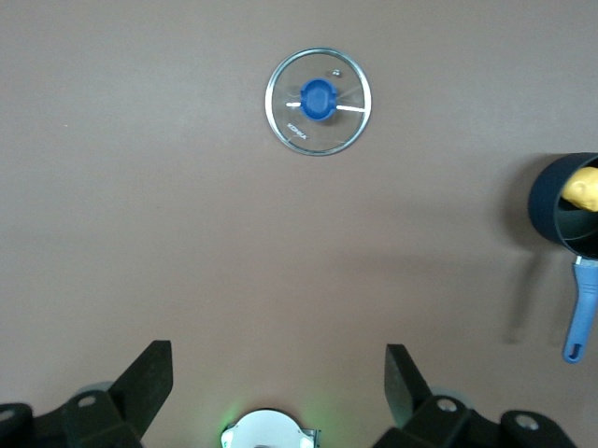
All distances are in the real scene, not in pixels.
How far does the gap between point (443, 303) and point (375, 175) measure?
274 millimetres

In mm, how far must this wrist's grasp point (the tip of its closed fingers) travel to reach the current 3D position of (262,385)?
612

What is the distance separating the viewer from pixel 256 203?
2.095 ft

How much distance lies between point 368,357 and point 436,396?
62.7 cm

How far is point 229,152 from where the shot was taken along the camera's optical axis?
621 mm

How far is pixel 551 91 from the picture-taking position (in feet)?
1.923

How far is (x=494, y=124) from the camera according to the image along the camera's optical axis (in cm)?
59.9

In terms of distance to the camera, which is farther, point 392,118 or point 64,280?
point 64,280

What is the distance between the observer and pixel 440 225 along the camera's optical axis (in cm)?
63.9

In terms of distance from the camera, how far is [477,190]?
2.047 ft

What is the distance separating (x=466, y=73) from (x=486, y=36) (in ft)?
0.198

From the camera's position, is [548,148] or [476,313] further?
[476,313]

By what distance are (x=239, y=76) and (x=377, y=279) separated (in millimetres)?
427

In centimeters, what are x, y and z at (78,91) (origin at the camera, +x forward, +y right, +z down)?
(60.6, -37.8, -23.2)

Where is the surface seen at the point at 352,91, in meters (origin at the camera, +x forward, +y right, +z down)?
(0.594, 0.084, -0.226)

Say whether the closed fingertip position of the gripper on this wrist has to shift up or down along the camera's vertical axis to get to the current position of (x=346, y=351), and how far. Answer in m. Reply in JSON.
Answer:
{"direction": "down", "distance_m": 0.176}

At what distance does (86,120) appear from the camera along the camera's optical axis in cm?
61.6

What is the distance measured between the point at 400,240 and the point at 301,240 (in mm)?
177

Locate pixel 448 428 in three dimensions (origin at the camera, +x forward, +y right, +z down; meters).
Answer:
(0.095, 0.039, 0.053)

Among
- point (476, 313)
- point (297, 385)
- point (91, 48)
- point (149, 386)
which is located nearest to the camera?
point (149, 386)

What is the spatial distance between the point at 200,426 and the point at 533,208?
0.760 metres

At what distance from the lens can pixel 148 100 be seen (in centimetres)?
60.6

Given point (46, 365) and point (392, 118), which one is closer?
point (392, 118)

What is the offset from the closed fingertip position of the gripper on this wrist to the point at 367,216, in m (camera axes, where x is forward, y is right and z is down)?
(0.474, 0.126, -0.083)

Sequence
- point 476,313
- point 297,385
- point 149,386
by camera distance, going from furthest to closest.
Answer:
1. point 297,385
2. point 476,313
3. point 149,386

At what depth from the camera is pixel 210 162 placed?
62.6 cm

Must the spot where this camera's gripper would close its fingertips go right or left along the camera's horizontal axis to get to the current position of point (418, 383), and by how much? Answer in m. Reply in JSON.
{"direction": "right", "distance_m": 0.049}
